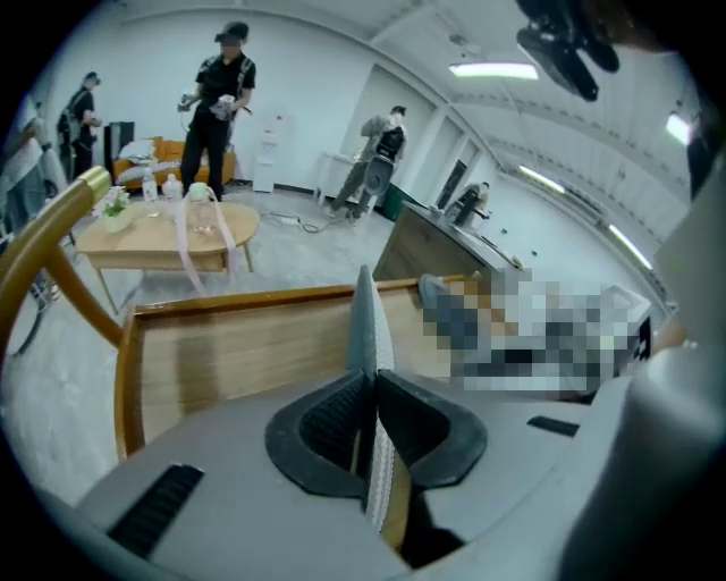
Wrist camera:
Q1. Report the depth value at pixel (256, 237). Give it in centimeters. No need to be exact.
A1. around 132 centimeters

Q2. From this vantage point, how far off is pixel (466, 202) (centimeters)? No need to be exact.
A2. around 78 centimeters

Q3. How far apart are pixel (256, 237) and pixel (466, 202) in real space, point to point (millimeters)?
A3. around 1584 millimeters

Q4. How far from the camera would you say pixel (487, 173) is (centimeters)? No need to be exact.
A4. around 360 centimeters

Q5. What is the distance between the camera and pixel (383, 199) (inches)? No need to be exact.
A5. around 124 inches

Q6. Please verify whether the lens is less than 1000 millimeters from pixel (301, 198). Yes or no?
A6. no

